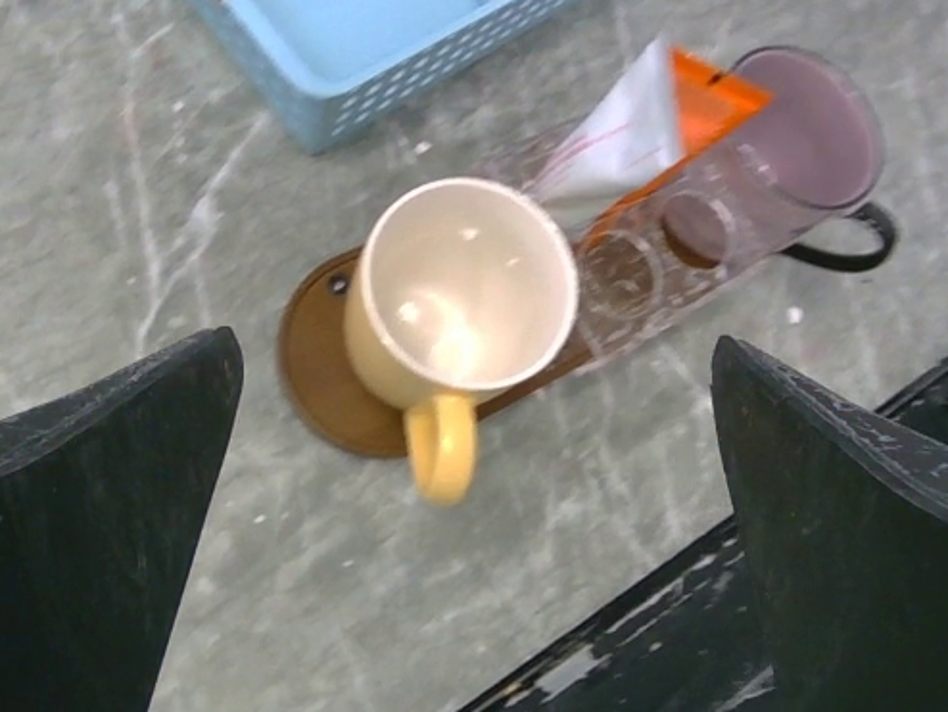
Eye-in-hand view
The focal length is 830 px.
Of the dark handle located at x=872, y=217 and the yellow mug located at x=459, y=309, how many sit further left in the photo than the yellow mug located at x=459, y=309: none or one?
none
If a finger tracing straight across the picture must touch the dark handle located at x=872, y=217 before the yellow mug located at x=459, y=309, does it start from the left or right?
right
